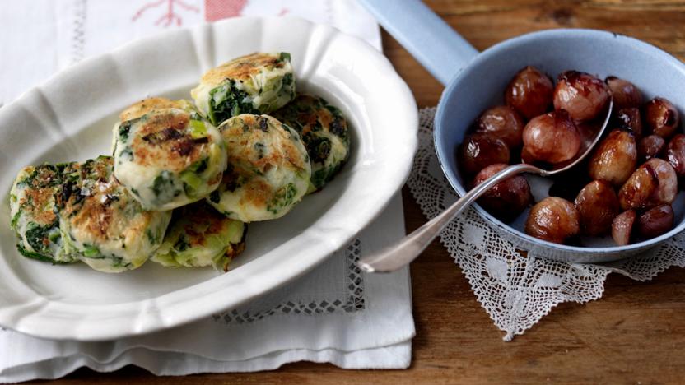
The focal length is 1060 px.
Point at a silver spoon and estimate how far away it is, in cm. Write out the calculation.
Pixel: (442, 220)
Edges: (363, 269), (610, 116)
Size in the image = sqrt((610 - 363)^2 + (269 - 116)^2) = 291 px
Real size ≈ 17.8 cm
Depth = focal length * real size / size in the image = 1060 * 17.8 / 291 = 64.8 cm
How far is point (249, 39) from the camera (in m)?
0.770
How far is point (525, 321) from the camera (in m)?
0.681
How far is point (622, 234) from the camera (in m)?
0.685
